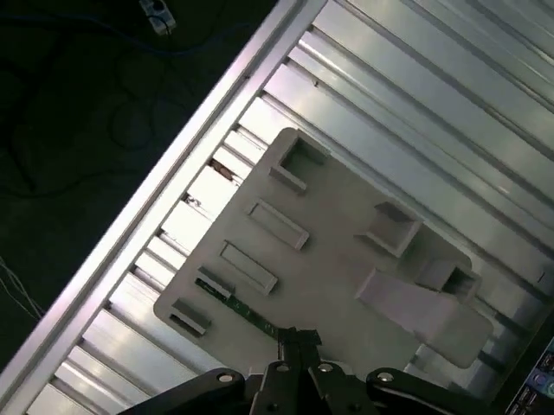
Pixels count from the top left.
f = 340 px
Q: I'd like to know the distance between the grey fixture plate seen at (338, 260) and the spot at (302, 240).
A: Estimated: 1.6 inches.
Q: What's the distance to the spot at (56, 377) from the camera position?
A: That's 12.0 inches.
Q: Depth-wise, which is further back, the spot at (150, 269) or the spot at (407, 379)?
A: The spot at (150, 269), by depth.
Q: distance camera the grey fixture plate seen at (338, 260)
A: Roughly 12.1 inches from the viewpoint.
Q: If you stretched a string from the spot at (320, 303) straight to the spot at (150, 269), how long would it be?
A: About 6.2 inches apart.
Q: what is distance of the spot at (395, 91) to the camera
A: It's about 12.8 inches away.
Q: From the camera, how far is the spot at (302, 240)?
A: Close to 11.7 inches.
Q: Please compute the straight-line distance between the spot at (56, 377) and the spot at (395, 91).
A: Around 16.1 inches, point to point.
